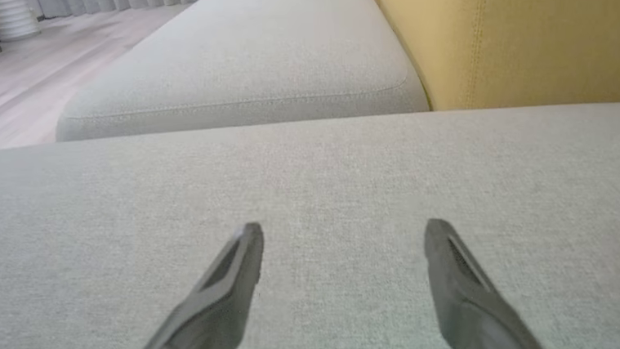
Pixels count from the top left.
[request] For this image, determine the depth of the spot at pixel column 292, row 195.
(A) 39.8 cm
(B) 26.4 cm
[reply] B
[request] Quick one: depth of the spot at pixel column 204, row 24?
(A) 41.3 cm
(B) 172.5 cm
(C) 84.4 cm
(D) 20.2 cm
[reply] C
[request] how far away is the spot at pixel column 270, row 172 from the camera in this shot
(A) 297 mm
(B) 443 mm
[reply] A
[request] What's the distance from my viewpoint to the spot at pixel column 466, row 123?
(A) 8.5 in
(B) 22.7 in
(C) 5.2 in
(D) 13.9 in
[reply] D
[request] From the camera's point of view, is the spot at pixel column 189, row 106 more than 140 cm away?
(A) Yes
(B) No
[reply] B
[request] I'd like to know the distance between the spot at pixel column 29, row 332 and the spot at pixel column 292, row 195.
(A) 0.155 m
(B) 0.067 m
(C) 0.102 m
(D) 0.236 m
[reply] A
